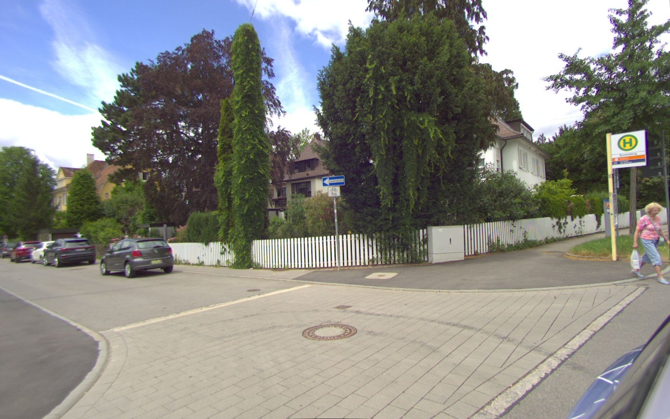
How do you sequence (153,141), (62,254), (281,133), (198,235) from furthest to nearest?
(281,133), (153,141), (62,254), (198,235)

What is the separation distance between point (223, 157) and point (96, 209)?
4149 centimetres

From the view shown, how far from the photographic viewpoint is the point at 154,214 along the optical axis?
123ft

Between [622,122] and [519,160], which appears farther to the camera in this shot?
[519,160]

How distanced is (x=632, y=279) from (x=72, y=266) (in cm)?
2469

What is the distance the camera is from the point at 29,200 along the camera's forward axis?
133ft

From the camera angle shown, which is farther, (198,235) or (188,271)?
(198,235)

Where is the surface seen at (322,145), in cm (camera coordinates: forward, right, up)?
(1217, -28, 204)

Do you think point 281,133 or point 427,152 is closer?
point 427,152

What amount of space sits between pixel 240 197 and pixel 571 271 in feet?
34.7

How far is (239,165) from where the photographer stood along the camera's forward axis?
42.9 ft

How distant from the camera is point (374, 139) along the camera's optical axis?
9.98 meters

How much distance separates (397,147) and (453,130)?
1.67 meters

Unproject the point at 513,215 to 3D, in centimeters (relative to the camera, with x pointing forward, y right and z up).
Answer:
(1293, 683, -36)

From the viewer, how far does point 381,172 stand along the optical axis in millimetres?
10335

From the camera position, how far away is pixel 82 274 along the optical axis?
15.4m

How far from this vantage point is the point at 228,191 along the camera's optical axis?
13995 millimetres

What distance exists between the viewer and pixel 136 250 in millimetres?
13099

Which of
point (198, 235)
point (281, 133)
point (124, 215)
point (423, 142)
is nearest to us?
point (423, 142)

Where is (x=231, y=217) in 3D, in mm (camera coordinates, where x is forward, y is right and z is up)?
(14119, -4015, -458)

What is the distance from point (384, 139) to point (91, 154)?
67793mm

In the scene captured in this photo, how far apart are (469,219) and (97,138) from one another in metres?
35.6

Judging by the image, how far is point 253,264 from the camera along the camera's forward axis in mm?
13179
